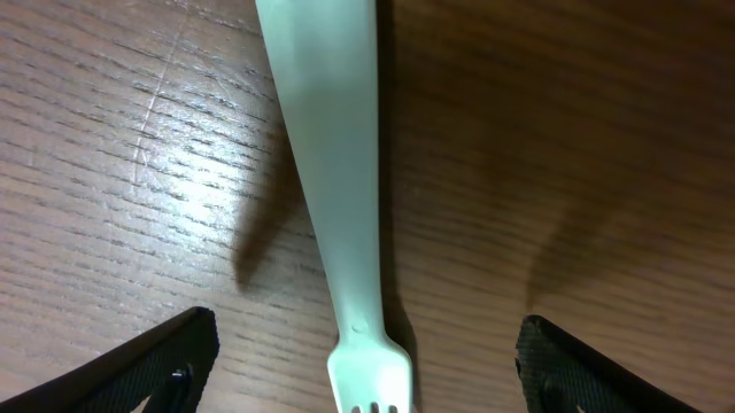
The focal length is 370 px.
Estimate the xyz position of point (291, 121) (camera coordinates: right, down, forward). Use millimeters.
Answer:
(-16, -18, 80)

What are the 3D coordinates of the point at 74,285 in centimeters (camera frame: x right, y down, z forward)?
(-8.5, 2.4, 10.8)

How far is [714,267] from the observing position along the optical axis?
0.324 ft

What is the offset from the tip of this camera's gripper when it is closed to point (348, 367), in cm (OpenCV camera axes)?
(-0.5, 1.5, 1.8)

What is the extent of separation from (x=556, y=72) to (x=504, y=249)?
0.04 metres

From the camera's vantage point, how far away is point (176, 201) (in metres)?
0.10

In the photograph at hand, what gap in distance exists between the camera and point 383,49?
0.08 metres

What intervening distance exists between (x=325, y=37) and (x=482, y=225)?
0.06m

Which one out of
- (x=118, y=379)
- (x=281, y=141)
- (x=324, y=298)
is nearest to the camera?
(x=118, y=379)

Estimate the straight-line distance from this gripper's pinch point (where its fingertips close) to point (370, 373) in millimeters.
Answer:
25

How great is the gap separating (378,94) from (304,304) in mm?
63

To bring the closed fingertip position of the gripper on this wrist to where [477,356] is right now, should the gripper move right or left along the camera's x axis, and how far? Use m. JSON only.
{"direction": "right", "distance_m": 0.035}

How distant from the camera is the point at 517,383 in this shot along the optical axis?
120mm

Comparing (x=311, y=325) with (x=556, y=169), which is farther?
(x=311, y=325)

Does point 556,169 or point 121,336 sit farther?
point 121,336

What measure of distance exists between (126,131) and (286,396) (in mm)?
96

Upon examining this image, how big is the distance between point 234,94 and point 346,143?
2.7 centimetres

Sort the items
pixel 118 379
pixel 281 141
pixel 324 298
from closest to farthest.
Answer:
pixel 118 379 < pixel 281 141 < pixel 324 298

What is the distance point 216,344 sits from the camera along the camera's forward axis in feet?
0.33

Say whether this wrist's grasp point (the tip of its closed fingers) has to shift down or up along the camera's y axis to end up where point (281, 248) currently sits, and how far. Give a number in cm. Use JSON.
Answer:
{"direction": "up", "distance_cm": 2.3}

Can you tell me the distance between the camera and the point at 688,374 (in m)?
0.12

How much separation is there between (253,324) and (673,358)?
5.09 inches

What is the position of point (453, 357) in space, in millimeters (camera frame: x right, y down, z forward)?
(28, 48, 116)

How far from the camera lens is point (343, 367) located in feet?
0.37

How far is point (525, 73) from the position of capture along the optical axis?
0.08 metres

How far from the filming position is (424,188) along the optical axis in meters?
0.09
